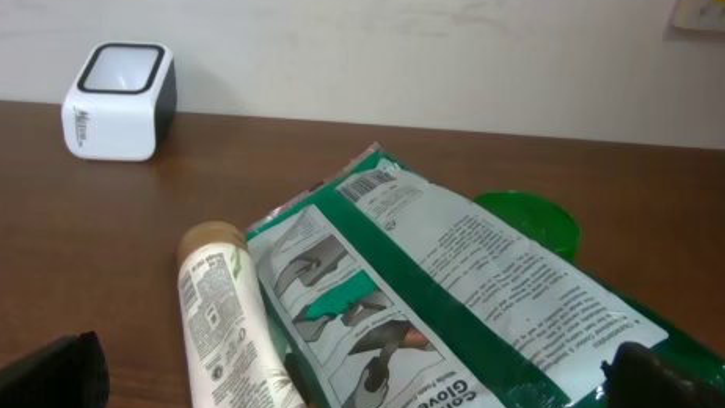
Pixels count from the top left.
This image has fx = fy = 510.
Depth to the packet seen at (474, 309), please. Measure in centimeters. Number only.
24

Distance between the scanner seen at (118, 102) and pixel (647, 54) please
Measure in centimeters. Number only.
56

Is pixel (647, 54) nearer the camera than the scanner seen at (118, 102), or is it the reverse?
scanner seen at (118, 102)

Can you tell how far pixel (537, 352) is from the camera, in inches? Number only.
8

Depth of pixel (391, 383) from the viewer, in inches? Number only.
9

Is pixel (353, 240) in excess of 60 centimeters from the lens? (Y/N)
N

